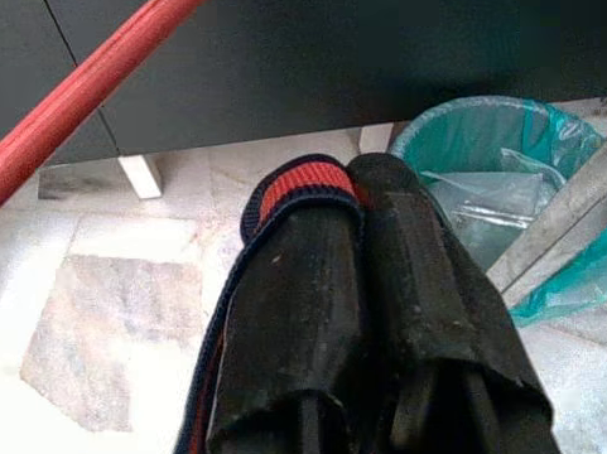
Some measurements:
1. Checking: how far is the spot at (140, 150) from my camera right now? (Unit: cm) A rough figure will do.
About 63 centimetres.
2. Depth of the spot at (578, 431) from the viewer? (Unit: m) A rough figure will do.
About 0.73 metres.
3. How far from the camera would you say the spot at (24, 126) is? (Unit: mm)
About 65 millimetres.
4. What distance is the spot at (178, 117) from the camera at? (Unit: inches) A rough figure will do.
About 23 inches.
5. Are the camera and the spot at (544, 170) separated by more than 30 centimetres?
Yes.
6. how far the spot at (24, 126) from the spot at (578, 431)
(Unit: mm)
About 835 millimetres.
